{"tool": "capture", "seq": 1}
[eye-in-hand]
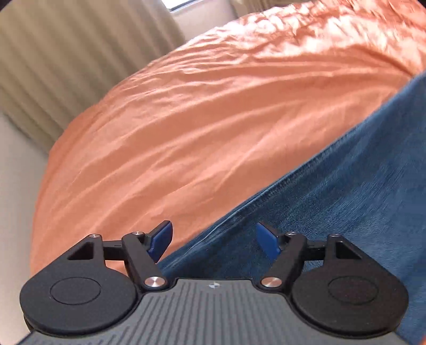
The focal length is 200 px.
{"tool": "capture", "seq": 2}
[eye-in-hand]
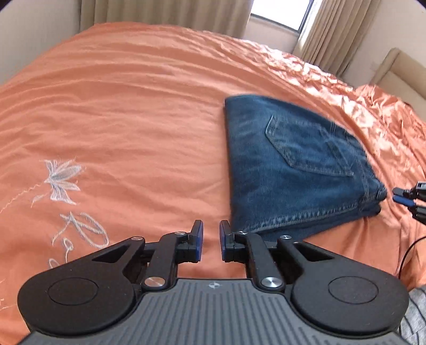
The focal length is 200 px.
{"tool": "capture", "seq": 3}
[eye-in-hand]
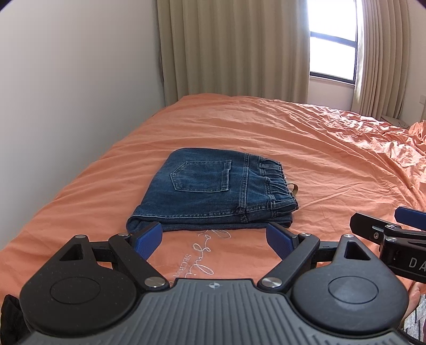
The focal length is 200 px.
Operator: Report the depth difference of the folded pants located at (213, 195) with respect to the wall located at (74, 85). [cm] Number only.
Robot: -37.7
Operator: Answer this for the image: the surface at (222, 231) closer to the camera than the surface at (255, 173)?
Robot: yes
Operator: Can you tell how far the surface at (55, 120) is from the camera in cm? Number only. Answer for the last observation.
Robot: 71.5
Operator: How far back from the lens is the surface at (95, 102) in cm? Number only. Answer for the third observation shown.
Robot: 99.4
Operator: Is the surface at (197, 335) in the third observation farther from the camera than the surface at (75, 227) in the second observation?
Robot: no
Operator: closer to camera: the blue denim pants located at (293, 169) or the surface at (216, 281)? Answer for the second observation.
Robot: surface at (216, 281)
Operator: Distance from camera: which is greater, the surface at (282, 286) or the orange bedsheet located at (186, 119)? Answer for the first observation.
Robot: orange bedsheet located at (186, 119)
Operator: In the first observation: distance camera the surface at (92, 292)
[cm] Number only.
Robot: 4.8
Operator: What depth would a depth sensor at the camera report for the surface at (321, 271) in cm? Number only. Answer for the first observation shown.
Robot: 6.1
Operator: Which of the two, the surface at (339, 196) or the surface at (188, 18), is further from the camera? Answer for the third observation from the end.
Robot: surface at (188, 18)
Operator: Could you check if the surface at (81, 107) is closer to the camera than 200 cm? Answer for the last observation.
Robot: yes
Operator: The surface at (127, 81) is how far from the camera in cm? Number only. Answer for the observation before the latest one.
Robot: 35.8
